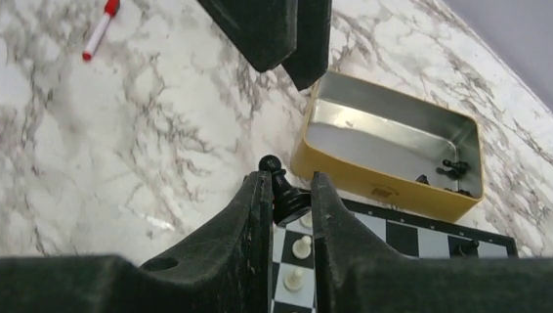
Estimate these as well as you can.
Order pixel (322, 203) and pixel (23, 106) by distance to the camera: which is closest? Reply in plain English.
Of pixel (322, 203) and pixel (23, 106), the one in front from the camera's view is pixel (322, 203).
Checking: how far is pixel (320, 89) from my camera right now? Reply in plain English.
Along the camera's viewing axis, pixel (320, 89) is 49 centimeters out.
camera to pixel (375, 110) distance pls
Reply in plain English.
The distance from the camera to pixel (375, 110) comes out to 50 centimeters.
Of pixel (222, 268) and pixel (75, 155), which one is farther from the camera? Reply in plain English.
Between pixel (75, 155) and pixel (222, 268), the object deeper in the scene is pixel (75, 155).
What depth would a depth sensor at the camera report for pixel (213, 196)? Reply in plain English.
In camera coordinates, pixel (213, 196) has a depth of 41 centimeters.
